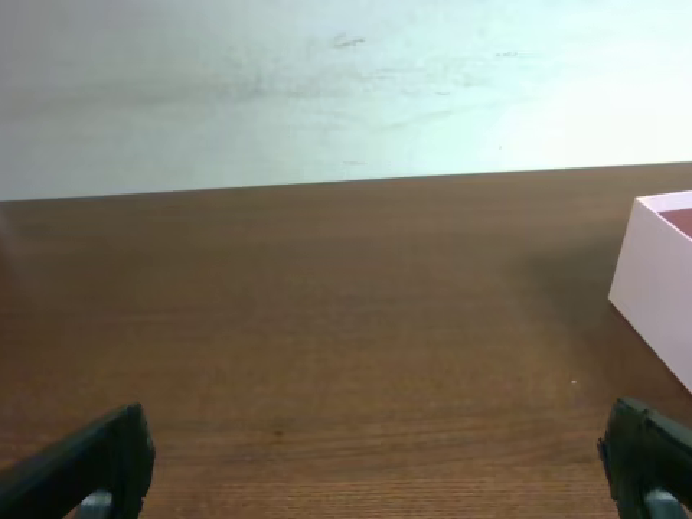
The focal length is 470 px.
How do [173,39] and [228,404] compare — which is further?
[173,39]

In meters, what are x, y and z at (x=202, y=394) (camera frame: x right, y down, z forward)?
(-0.100, 0.094, 0.336)

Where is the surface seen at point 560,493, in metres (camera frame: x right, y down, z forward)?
(0.116, 0.127, 0.243)

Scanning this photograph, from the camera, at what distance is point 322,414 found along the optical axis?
1.010ft

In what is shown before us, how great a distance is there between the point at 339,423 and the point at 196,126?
0.45 meters

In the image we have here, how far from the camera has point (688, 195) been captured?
1.058ft

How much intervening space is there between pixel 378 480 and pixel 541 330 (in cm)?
17.1

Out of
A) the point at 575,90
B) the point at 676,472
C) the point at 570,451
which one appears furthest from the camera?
the point at 575,90

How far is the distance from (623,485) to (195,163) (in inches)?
24.63

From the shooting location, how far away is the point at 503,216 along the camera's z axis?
50.3cm

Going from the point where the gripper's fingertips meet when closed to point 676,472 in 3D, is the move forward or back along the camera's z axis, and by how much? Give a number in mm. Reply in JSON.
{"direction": "back", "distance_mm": 26}

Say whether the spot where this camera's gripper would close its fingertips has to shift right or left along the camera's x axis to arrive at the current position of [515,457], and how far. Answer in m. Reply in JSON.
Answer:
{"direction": "right", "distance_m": 0.092}

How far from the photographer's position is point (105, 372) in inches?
14.41

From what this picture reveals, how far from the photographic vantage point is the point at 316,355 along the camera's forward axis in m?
0.35

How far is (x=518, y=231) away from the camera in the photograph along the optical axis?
473 mm

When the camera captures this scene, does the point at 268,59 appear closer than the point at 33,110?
Yes

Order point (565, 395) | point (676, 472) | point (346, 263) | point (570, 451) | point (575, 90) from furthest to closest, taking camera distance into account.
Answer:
point (575, 90), point (346, 263), point (565, 395), point (570, 451), point (676, 472)

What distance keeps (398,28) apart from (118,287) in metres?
0.40

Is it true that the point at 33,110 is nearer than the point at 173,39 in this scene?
No

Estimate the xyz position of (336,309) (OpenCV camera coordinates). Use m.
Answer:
(-0.007, 0.042, 0.400)

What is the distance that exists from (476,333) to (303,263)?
18.8cm

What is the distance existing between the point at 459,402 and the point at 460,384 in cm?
1.7

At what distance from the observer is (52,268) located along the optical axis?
51.0cm

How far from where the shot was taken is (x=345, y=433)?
0.964ft

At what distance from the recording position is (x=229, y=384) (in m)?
0.34

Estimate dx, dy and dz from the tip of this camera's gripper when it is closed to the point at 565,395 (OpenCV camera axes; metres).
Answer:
(0.138, 0.055, 0.200)

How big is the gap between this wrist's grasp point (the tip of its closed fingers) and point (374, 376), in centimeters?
24.1
